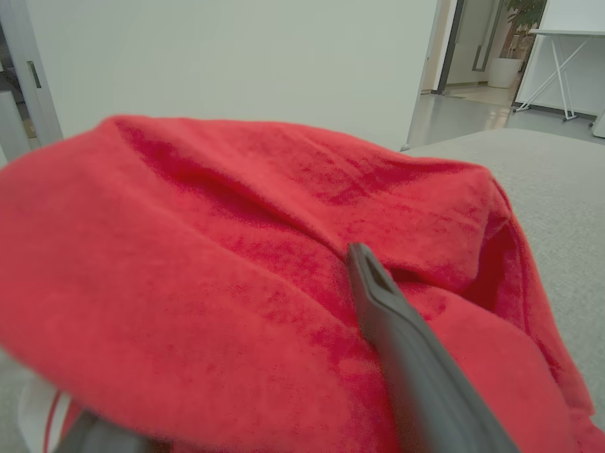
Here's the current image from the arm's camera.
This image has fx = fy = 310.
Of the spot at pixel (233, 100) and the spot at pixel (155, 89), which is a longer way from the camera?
spot at pixel (233, 100)

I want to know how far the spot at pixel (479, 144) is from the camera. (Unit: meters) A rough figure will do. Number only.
0.58

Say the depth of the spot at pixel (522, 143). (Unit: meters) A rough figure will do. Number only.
0.61

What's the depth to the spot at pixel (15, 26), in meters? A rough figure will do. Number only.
0.35

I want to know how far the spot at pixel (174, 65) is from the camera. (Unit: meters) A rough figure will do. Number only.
0.50

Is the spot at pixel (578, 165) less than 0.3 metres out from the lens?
No

